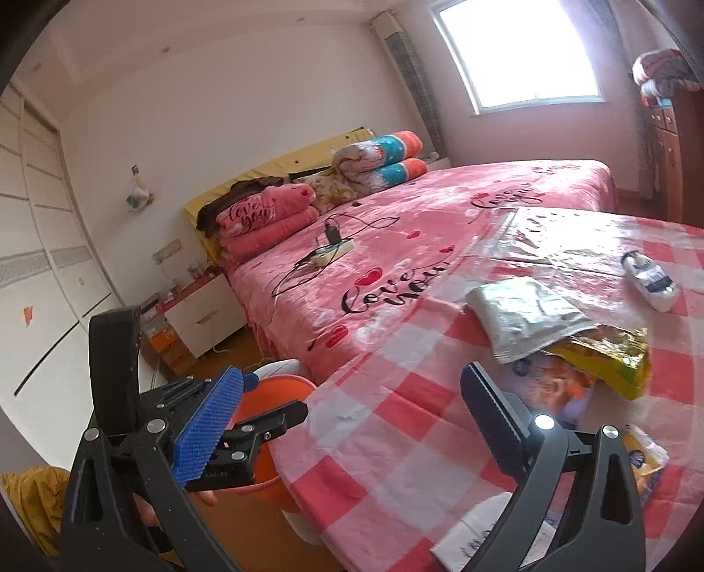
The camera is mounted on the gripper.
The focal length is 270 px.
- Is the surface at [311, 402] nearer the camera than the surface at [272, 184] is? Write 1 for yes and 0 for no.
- 1
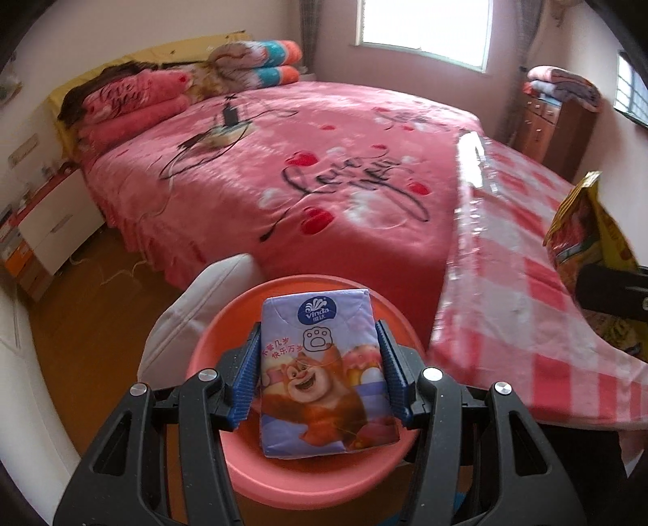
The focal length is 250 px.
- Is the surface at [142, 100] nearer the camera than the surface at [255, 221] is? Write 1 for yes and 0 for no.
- 0
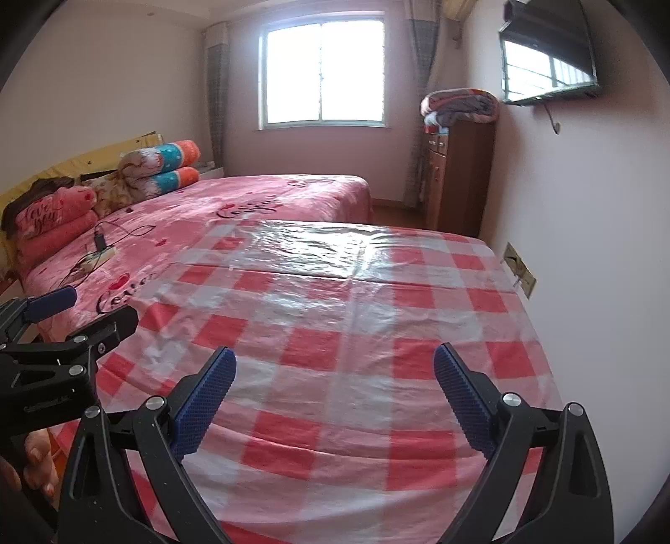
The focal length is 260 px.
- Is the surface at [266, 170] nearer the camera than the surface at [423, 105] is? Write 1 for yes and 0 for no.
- 0
